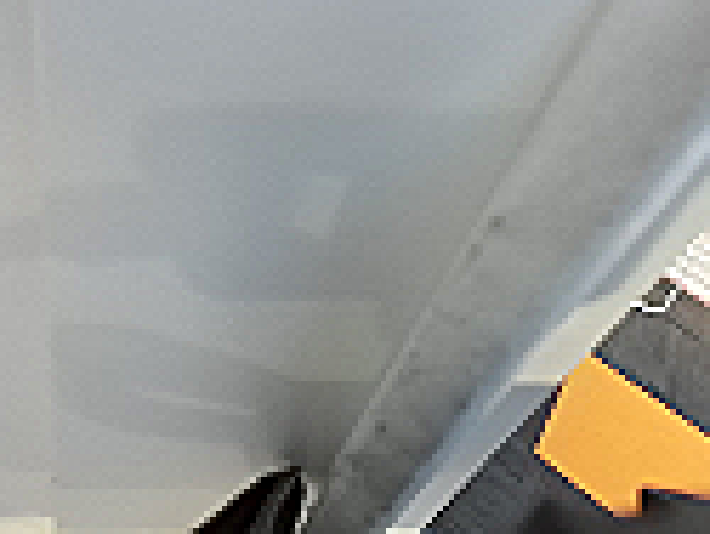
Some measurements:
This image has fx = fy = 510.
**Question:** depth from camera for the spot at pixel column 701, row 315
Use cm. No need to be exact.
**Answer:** roughly 248 cm

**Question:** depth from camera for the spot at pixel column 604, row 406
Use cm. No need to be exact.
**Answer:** roughly 170 cm

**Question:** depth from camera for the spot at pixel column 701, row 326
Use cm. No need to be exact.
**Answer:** roughly 238 cm

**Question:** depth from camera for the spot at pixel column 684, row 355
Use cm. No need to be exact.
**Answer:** roughly 214 cm

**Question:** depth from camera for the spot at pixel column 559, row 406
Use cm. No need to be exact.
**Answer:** roughly 160 cm

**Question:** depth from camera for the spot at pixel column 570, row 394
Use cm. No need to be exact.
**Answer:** roughly 167 cm

